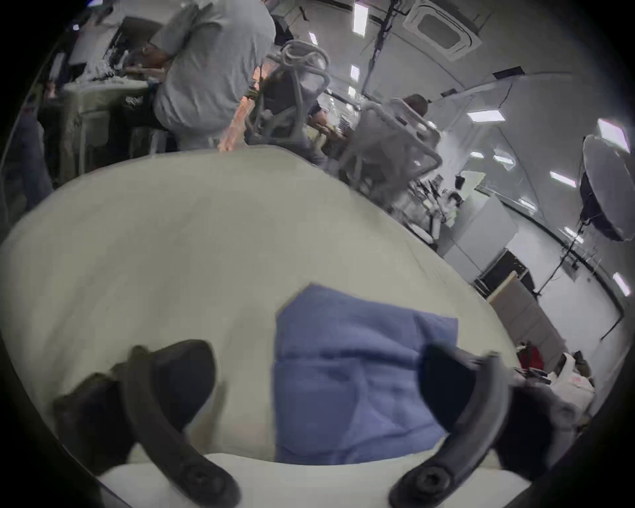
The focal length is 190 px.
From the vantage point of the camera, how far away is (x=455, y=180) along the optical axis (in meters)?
2.447

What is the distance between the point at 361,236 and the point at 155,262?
424 mm

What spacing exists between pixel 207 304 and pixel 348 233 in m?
0.346

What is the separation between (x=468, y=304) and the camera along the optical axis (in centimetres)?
64.4

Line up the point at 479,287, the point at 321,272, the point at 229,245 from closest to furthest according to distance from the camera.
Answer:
1. the point at 229,245
2. the point at 321,272
3. the point at 479,287

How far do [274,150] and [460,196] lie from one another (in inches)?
119.28

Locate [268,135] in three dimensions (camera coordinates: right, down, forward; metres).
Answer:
(-0.331, -0.791, 1.062)

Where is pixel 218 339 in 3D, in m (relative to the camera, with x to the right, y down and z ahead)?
(-0.074, 0.063, 0.118)

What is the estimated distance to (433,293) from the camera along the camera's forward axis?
1.504ft

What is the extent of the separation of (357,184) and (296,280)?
0.979 meters

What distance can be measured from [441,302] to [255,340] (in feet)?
1.664

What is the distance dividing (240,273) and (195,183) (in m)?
0.196

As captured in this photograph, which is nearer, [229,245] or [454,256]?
[229,245]

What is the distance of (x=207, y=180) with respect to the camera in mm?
277

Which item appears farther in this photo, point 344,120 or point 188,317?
point 344,120

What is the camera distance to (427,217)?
122.98 inches

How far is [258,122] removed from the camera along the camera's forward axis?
0.992 metres

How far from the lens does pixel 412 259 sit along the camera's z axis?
1.936 ft

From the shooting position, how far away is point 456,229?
2.940 metres

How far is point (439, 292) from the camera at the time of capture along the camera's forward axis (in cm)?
50.3

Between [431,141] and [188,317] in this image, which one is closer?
[188,317]

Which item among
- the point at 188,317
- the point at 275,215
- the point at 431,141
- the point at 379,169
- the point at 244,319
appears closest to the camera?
the point at 188,317

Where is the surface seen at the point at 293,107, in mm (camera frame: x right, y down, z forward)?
(-154, -925, 949)
